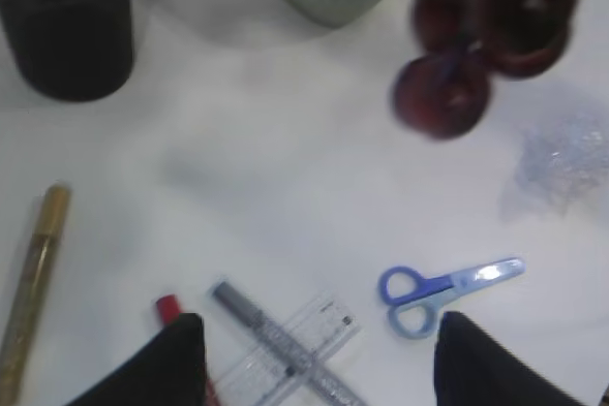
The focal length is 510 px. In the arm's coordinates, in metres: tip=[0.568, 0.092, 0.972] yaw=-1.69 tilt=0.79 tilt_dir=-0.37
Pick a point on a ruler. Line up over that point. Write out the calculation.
Ruler: pixel (254, 387)
Where the gripper would land: (232, 393)
Error right in the picture ≈ 0.013 m
Error up in the picture ≈ 0.003 m
Picture right, in the arm's axes = (cos(yaw), sin(yaw)) = (cos(-1.69), sin(-1.69)) = (-0.119, -0.993)
Picture up, in the arm's axes = (-sin(yaw), cos(yaw)) = (0.993, -0.119)
Move = error right · picture right + error up · picture up = 0.013 · (-0.119, -0.993) + 0.003 · (0.993, -0.119) = (0.001, -0.013) m
Goal = tip + move = (0.568, 0.092) + (0.001, -0.013) = (0.569, 0.079) m
Distance to move = √(0.001² + (-0.013)²) = 0.013 m
Already lined up (within 0.02 m)? 0.013 < 0.02, so yes
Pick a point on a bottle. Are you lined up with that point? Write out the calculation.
Bottle: pixel (68, 29)
Where the gripper would land: (232, 393)
Error right in the picture ≈ -0.115 m
Error up in the picture ≈ 0.198 m
Picture right, in the arm's axes = (cos(yaw), sin(yaw)) = (cos(-1.69), sin(-1.69)) = (-0.119, -0.993)
Picture up, in the arm's axes = (-sin(yaw), cos(yaw)) = (0.993, -0.119)
Move = error right · picture right + error up · picture up = -0.115 · (-0.119, -0.993) + 0.198 · (0.993, -0.119) = (0.210, 0.091) m
Goal = tip + move = (0.568, 0.092) + (0.210, 0.091) = (0.778, 0.183) m
Distance to move = √(0.210² + 0.091²) = 0.229 m
Lined up (within 0.02 m)? 0.229 ≥ 0.02, so no
